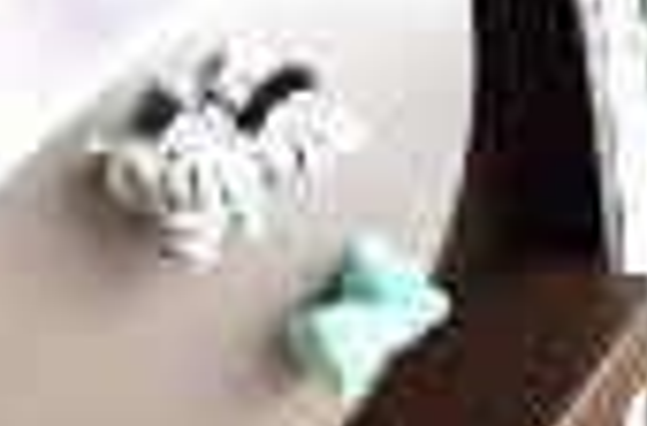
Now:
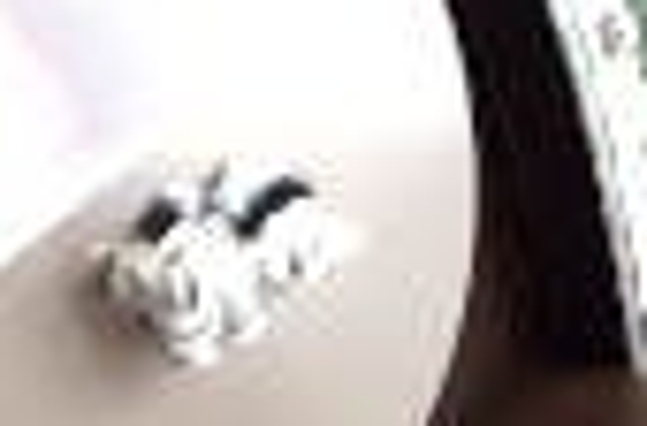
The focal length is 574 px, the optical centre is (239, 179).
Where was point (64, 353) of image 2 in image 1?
[63, 256]
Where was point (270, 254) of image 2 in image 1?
[272, 147]
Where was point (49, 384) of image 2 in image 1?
[49, 288]
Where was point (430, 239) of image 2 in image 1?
[428, 130]
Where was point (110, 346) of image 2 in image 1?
[109, 246]
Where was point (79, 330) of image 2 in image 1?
[78, 231]
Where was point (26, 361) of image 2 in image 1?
[25, 266]
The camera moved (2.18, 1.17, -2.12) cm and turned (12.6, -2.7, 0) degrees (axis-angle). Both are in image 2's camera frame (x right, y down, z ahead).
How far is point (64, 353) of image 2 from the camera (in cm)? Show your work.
In image 1: (63, 256)
Lens distortion: too large to triangulate
Depth by eye: about 39.5 cm
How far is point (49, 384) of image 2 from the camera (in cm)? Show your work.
In image 1: (49, 288)
Lens distortion: too large to triangulate
Depth by eye: about 38.6 cm
